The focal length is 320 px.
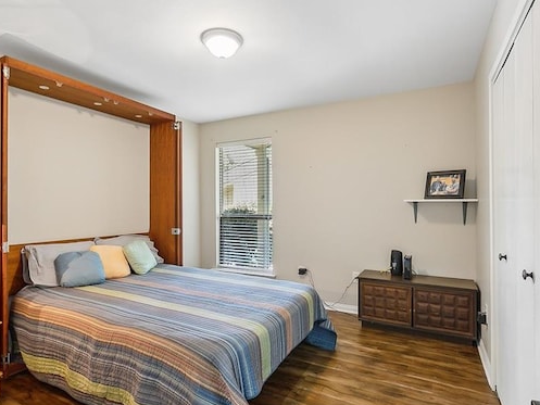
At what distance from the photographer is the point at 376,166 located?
148 inches

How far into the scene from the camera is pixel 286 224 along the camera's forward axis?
14.3 ft

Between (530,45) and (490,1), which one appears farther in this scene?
(490,1)

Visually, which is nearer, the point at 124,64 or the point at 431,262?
the point at 124,64

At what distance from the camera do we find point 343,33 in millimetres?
2409

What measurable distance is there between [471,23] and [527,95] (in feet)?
4.19

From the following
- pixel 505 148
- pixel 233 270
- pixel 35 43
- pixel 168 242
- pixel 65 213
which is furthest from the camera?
pixel 233 270

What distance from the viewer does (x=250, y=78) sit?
3.26m

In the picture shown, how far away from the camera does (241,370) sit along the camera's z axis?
1755 mm

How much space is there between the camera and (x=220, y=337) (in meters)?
1.81

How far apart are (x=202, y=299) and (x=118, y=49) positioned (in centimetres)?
217

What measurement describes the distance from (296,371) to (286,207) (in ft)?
7.34

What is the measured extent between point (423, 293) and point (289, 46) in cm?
261

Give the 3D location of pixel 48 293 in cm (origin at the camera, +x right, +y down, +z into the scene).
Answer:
(-182, 75, 261)

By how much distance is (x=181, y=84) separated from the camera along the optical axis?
11.2 feet

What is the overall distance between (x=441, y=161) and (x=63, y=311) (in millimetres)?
3746

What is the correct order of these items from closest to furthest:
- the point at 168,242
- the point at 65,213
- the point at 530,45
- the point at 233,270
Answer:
1. the point at 530,45
2. the point at 65,213
3. the point at 168,242
4. the point at 233,270

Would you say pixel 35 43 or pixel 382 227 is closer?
pixel 35 43

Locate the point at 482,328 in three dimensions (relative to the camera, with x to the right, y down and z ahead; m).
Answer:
(1.85, 1.10, 2.73)

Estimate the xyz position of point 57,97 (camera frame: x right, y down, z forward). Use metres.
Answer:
(-2.10, -1.04, 3.14)

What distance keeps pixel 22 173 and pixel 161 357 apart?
7.73 ft

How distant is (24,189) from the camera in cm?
294

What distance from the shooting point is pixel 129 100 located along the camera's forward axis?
11.2 ft
